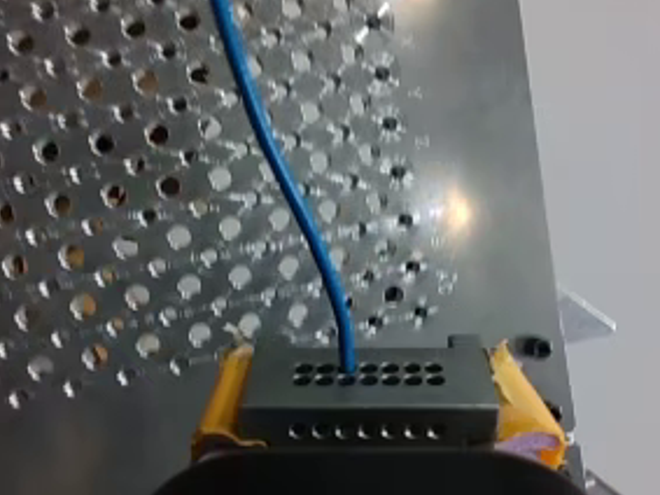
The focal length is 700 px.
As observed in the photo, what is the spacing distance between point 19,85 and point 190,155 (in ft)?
0.210

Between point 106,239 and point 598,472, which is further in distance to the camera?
point 598,472

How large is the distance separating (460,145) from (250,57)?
91mm

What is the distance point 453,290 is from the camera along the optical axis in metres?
0.294

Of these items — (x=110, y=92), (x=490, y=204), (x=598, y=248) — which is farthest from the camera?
(x=598, y=248)

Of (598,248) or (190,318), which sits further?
(598,248)

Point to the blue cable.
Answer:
(283, 173)

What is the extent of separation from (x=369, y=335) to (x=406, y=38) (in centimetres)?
12.1

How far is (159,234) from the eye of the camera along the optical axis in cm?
27.4

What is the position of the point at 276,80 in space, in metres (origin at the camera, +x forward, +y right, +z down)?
(0.276, -0.021, -0.065)

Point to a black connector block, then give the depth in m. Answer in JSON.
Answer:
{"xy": [374, 416], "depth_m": 0.106}

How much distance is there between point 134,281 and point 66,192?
0.134 ft

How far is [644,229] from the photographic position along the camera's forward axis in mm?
339

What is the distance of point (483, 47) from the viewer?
288 mm

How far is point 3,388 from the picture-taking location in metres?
0.270

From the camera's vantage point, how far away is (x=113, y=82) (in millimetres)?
268

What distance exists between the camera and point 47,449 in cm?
27.4

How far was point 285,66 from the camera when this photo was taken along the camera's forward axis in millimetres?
276

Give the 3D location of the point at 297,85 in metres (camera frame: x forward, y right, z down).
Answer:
(0.278, -0.013, -0.063)
